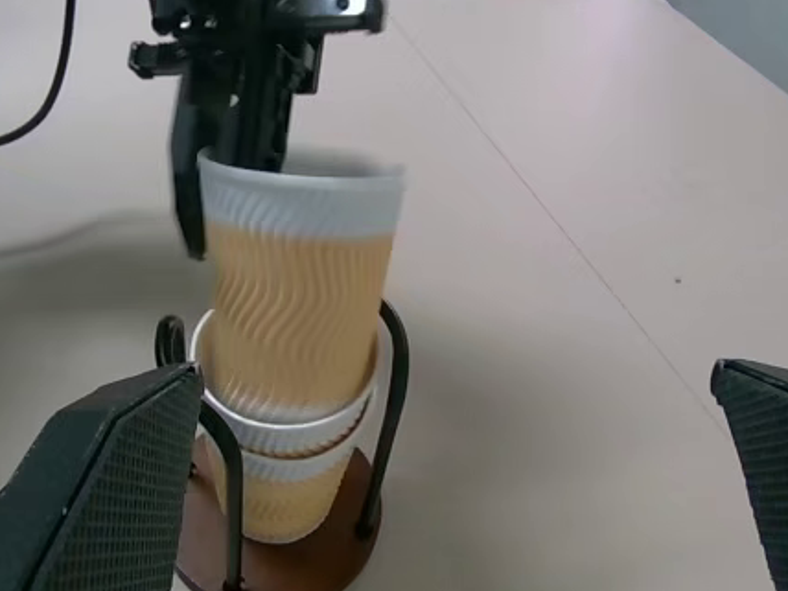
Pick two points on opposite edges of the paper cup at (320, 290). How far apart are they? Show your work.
Actual size ~ 5.6 cm
Endpoints: (216, 287), (381, 292)
Size in the image = sqrt((381 - 216)**2 + (292 - 287)**2) = 165 px
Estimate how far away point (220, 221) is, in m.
0.23
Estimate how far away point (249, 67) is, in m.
0.25
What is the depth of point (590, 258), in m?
0.53
